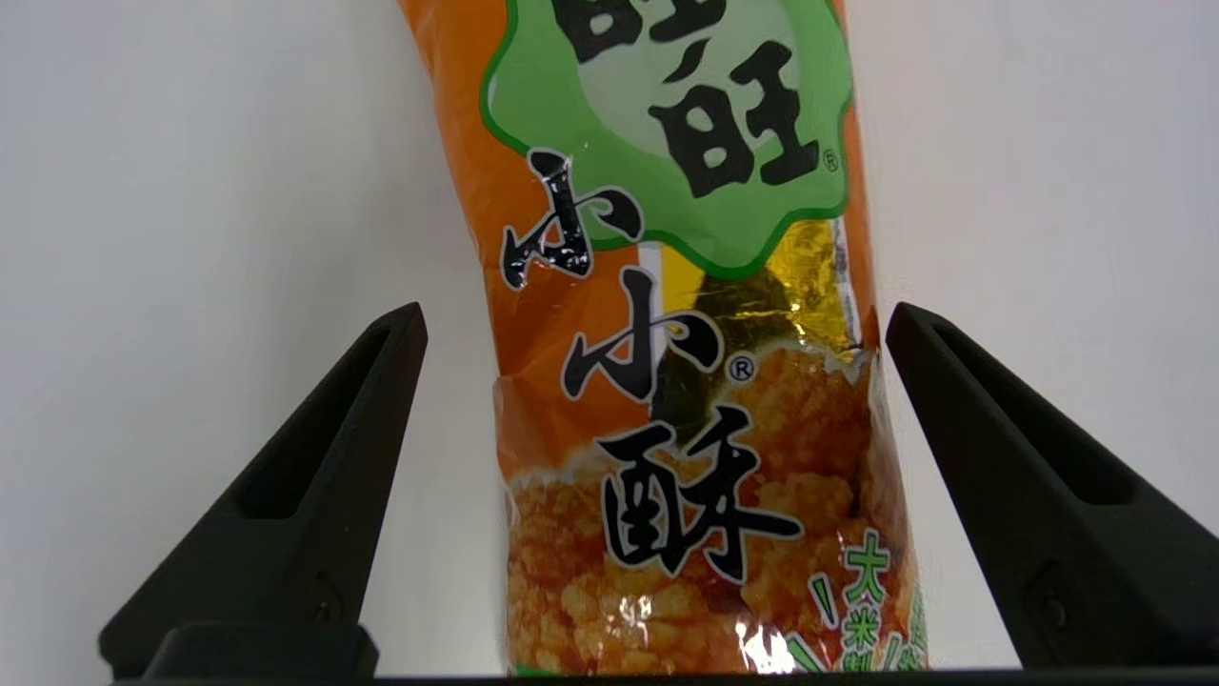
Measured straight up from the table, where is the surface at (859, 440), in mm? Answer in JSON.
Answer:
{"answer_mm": 43}
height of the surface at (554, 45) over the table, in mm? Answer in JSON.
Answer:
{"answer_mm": 45}
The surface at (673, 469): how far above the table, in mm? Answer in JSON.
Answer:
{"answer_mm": 50}
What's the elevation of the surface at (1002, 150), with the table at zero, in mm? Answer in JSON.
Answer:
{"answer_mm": 0}
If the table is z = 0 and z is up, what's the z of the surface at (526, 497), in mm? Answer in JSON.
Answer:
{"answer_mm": 40}
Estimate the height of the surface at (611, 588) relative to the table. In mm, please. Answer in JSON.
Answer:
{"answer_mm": 47}
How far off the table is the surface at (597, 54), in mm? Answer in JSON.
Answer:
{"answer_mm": 45}
